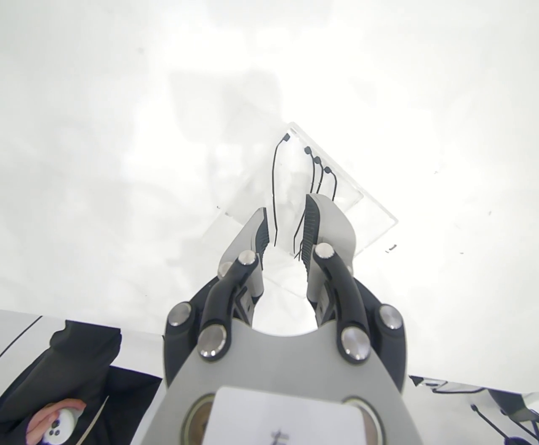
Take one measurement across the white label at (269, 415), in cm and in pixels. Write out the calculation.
Actual size ≈ 3.4 cm
Edges: (210, 415), (361, 415)
Apparent size = 361 − 210 = 151 px
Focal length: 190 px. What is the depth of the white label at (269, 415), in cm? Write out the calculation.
Distance = focal length × actual size ÷ apparent size = 190 × 3.4 ÷ 151 = 4.3 cm
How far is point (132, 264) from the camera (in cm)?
17.5
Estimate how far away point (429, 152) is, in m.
0.143
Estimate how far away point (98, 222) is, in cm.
15.4
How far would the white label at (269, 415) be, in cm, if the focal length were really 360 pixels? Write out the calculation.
Distance = focal length × actual size ÷ apparent size = 360 × 3.4 ÷ 151 = 8.1 cm
